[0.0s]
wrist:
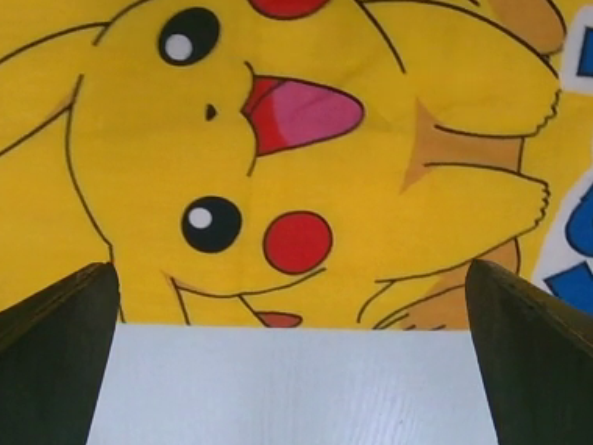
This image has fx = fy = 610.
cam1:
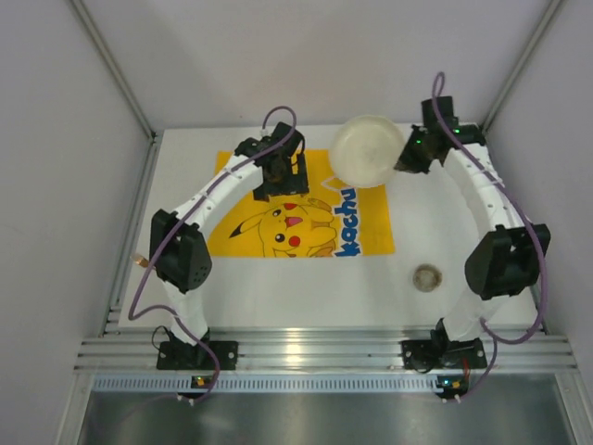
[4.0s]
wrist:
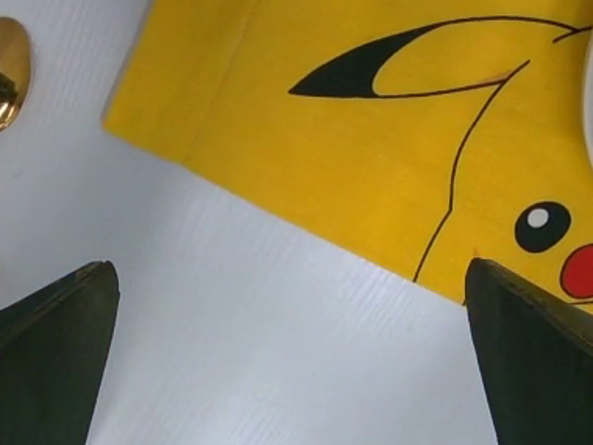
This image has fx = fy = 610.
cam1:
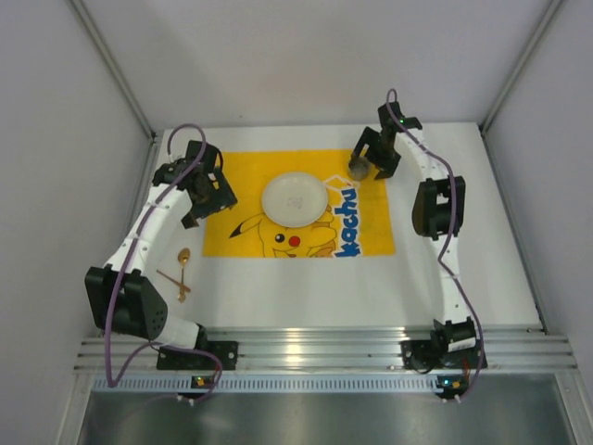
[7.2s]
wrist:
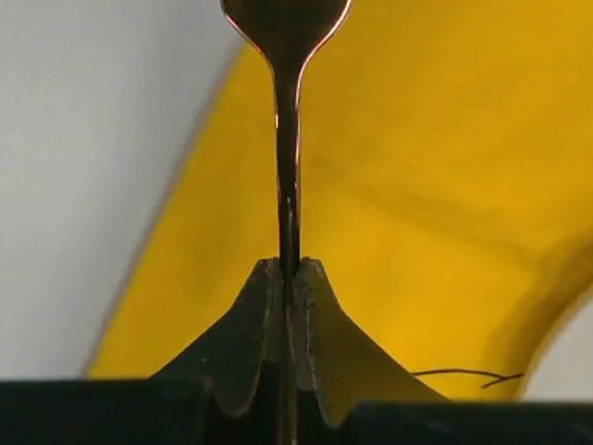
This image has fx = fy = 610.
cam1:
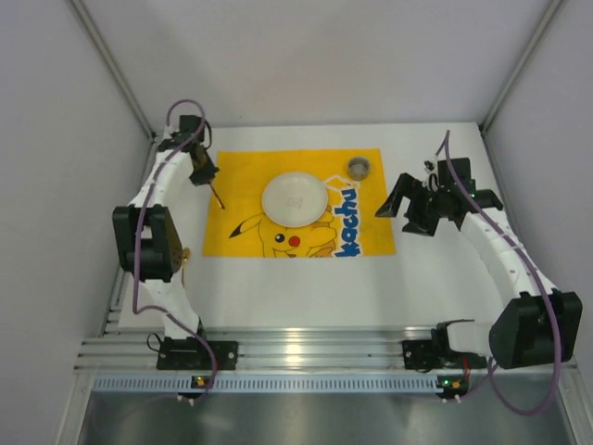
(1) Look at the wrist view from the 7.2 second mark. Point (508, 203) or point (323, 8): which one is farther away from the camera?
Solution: Point (508, 203).
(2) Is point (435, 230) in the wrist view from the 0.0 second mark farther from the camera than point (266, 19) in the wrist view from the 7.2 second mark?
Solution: Yes.
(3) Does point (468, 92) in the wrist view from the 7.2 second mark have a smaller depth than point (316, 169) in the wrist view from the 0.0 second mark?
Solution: Yes.
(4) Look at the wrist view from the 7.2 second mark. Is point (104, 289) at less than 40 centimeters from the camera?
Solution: Yes.
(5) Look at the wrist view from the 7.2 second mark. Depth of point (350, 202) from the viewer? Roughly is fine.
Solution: 25 centimeters.
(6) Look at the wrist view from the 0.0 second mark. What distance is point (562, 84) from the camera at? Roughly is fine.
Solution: 28 centimeters.
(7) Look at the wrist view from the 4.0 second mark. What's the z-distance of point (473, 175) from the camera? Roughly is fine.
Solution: 31 centimeters.
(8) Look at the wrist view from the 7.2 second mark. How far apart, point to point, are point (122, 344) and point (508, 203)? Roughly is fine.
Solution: 18 centimeters.
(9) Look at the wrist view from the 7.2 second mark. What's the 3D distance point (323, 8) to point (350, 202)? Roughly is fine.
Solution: 15 centimeters.
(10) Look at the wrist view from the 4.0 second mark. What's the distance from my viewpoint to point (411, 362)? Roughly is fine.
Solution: 36 centimeters.
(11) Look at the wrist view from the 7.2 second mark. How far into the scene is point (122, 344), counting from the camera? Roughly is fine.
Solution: 27 centimeters.
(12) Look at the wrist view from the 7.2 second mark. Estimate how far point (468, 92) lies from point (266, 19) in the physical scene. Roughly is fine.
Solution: 15 centimeters.
